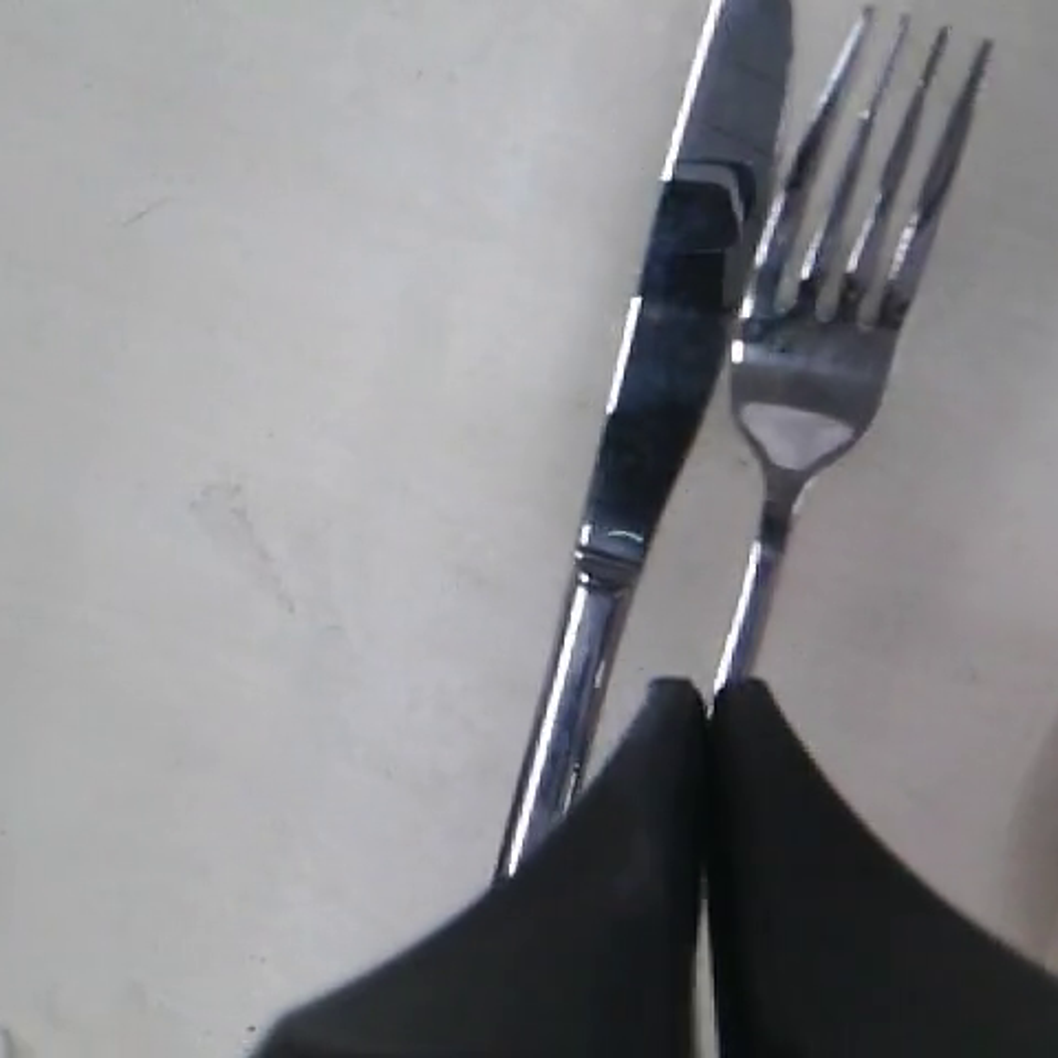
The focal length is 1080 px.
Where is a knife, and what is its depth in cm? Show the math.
Pixel: (715, 181)
Opposite edges: (604, 430), (687, 450)
Size in the image = √((687 - 604)² + (450 - 430)²) = 85 px
Physical size ≈ 1.4 cm
Distance = focal length · physical size / size in the image = 1080 · 1.4 / 85 = 17.8 cm
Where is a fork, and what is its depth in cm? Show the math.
Pixel: (814, 351)
Opposite edges: (739, 326), (887, 376)
Size in the image = √((887 - 739)² + (376 - 326)²) = 156 px
Physical size ≈ 2.5 cm
Distance = focal length · physical size / size in the image = 1080 · 2.5 / 156 = 17.3 cm
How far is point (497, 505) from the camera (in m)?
0.182
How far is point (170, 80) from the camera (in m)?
0.167
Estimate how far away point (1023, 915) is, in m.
0.196
